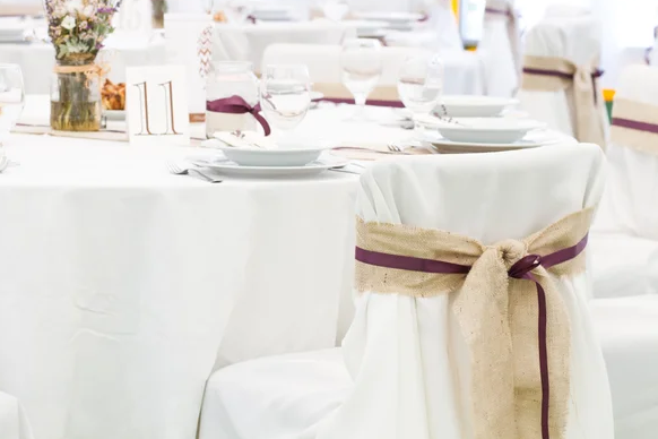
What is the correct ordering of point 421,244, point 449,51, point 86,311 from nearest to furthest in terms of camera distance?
1. point 421,244
2. point 86,311
3. point 449,51

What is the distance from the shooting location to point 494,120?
3604 millimetres

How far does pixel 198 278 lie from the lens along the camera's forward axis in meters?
2.62

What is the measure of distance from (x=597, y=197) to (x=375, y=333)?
475 millimetres

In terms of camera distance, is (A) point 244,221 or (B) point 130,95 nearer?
(A) point 244,221

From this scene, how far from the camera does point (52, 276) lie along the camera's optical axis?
258cm

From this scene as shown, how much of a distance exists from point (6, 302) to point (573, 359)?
84 centimetres

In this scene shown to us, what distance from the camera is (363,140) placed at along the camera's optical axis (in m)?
3.53

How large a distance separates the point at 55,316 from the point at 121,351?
12cm

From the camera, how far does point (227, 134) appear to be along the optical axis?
3.05 m

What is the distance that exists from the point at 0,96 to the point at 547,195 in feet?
3.62

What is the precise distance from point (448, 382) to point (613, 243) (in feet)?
6.72

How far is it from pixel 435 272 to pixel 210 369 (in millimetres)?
598

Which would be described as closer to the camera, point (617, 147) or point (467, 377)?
point (467, 377)

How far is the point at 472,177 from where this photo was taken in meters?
2.24

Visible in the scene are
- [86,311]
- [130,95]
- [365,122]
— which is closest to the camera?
[86,311]

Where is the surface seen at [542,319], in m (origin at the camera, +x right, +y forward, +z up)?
(0.28, 2.30, -0.13)

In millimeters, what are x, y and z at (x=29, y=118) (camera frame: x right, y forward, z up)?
(-685, 3951, 232)

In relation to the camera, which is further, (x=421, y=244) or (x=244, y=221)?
(x=244, y=221)

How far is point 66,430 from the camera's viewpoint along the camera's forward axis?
8.84 ft

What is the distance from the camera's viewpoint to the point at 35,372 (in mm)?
2625

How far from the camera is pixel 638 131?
4.45m

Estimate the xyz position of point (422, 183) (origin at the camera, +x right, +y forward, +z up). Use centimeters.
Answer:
(12, 220, 5)
